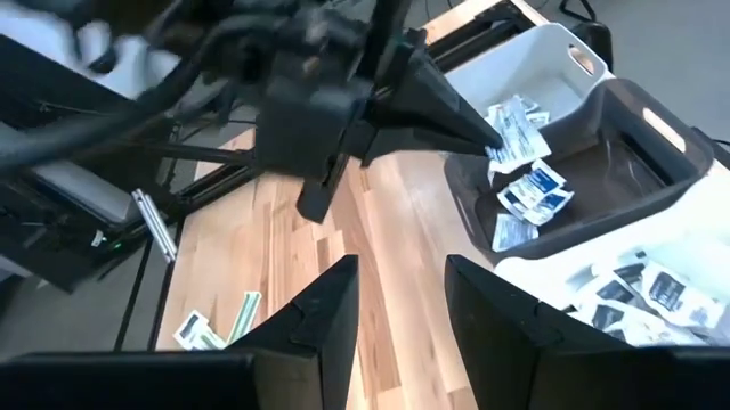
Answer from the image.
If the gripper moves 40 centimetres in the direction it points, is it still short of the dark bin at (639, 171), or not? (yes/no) No.
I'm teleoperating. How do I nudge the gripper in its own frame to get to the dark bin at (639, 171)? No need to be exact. 26 centimetres right / 4 centimetres down / 27 centimetres forward.
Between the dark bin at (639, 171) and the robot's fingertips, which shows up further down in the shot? The robot's fingertips.
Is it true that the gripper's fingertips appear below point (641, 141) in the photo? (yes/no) Yes.
